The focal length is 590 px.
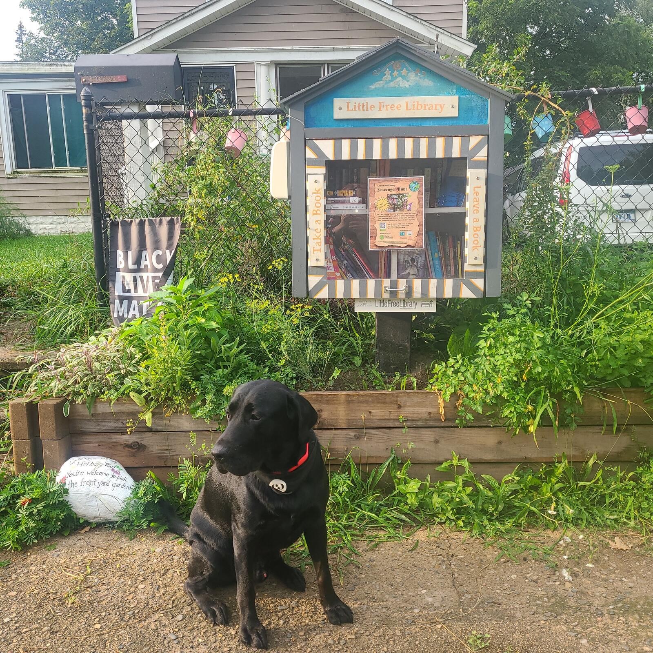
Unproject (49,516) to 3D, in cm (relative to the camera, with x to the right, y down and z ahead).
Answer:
(-139, 96, 295)

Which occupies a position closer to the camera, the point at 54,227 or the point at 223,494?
the point at 223,494

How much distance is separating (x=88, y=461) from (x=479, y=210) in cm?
247

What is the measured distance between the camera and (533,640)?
7.23 ft

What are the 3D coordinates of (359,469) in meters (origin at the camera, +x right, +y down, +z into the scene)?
(0.18, 0.77, 3.16)

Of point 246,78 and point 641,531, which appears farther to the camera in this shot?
point 246,78

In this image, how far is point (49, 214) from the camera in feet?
40.4

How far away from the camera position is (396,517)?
3.04 metres

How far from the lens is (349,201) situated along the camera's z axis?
3.32 meters

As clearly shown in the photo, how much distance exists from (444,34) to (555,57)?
9802mm

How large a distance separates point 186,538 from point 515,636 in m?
1.44

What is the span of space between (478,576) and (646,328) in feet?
4.90

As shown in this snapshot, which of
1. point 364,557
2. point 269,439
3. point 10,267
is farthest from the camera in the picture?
point 10,267

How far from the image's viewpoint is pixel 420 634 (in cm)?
226

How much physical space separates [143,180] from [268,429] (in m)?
5.52

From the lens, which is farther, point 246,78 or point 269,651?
point 246,78

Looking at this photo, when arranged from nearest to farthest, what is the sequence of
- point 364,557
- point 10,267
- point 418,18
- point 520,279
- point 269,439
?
point 269,439 < point 364,557 < point 520,279 < point 10,267 < point 418,18

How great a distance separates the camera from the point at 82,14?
3262 centimetres

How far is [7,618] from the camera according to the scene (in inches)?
93.4

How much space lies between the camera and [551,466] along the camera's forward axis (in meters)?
3.11

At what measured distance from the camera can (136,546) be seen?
9.49 feet

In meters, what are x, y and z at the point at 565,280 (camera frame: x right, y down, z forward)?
(1.42, -0.27, 3.48)

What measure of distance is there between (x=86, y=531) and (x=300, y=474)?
146 cm
